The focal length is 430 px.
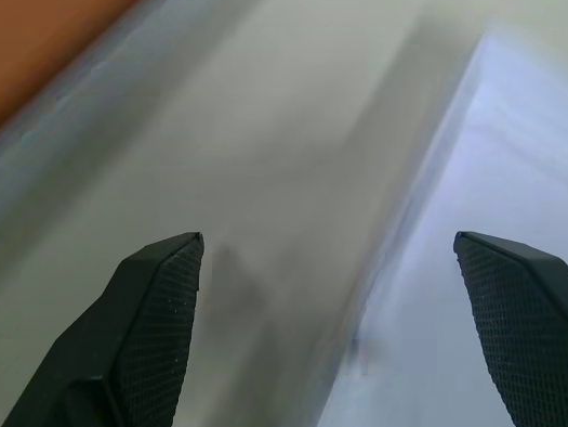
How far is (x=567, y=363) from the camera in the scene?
6.2 centimetres

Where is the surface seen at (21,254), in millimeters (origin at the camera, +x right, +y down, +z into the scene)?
(-66, 10, 108)

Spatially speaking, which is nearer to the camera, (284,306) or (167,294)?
(167,294)

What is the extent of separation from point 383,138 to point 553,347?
3.71 inches

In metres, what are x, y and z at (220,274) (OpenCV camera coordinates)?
(-0.018, 0.017, 0.120)

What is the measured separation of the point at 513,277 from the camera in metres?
0.077

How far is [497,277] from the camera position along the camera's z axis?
0.272 ft

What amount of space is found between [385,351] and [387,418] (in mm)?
17

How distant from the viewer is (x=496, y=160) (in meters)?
0.148

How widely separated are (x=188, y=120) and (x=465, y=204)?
0.304 feet

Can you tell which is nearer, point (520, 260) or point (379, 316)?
point (520, 260)

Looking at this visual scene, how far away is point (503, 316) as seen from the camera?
79 millimetres

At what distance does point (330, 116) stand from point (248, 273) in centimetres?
6.1

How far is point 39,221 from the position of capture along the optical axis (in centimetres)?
11.2

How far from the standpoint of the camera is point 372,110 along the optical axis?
0.150 meters

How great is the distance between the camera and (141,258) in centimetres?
7.8

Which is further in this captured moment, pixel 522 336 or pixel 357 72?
pixel 357 72

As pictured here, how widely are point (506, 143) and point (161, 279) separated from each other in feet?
0.436

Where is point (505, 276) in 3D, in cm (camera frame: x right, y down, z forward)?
(4.2, 1.2, 8.0)

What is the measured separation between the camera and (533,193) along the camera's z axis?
148 mm

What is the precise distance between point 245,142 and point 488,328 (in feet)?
0.283
